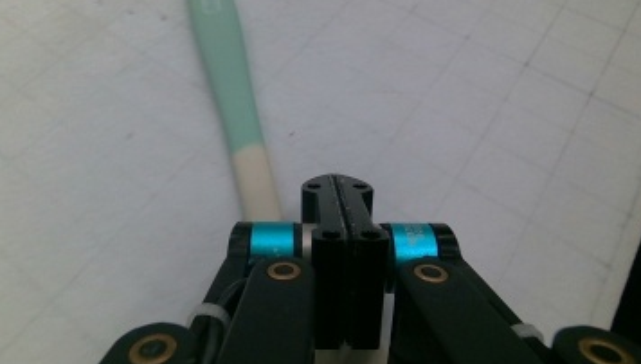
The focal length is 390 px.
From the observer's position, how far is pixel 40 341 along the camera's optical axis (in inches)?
3.75

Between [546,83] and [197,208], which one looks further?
[546,83]

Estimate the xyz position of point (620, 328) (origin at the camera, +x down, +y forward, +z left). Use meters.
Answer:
(0.038, 0.105, -0.078)

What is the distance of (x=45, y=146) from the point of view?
0.404 feet

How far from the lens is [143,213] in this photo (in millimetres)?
114

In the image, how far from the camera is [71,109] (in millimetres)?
131

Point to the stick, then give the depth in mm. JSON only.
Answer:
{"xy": [227, 83], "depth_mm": 139}

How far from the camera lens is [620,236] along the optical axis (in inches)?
4.66

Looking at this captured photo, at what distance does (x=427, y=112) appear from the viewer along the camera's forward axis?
0.450 feet

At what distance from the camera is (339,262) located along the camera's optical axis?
0.076 m

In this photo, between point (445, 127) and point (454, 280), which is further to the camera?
point (445, 127)

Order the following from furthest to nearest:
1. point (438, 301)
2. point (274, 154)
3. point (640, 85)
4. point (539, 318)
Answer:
1. point (640, 85)
2. point (274, 154)
3. point (539, 318)
4. point (438, 301)

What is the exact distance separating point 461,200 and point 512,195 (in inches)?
0.63

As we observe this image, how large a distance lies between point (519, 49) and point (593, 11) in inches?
1.63

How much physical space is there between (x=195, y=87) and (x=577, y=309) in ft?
0.444

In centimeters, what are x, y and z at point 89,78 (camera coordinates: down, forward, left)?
(-3.8, 13.8, 8.5)

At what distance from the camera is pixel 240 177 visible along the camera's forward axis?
4.75 inches

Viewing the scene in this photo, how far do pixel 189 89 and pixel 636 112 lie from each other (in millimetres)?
155
